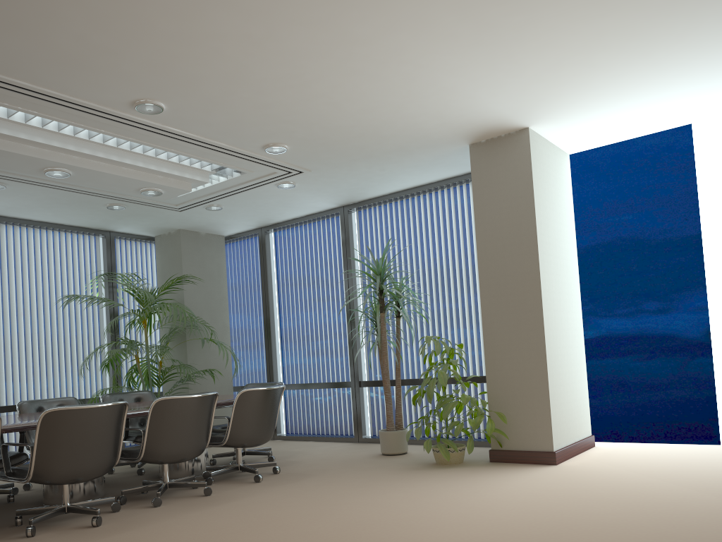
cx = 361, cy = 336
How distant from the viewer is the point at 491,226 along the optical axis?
5862mm

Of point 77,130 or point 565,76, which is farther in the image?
point 77,130

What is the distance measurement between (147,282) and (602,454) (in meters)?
6.61

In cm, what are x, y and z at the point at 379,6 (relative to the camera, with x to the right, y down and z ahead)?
(11, -189, 356)

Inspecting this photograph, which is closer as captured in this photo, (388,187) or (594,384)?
(388,187)

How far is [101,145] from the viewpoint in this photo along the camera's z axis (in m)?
5.38

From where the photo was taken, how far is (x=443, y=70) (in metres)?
4.41

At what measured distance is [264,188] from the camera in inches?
276

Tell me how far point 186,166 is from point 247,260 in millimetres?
3293

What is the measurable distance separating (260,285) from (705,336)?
26.1 metres

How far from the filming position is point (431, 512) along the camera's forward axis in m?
4.11

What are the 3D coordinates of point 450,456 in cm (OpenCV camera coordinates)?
(84, 112, 584)

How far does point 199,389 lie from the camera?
28.7 feet

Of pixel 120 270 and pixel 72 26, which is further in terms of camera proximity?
pixel 120 270

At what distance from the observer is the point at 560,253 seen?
6.04 meters

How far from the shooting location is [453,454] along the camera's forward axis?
584cm

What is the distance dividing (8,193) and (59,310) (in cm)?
186

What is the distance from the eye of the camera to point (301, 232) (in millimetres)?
8667

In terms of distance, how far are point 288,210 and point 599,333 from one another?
25436 mm

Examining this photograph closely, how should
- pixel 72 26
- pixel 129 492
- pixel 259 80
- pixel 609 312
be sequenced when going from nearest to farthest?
pixel 72 26, pixel 259 80, pixel 129 492, pixel 609 312

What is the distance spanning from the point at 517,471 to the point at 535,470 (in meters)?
0.15

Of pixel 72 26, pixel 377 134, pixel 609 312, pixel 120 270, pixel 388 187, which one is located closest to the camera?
pixel 72 26

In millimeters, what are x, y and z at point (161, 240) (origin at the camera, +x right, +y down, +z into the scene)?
(-2869, -1395, 8957)
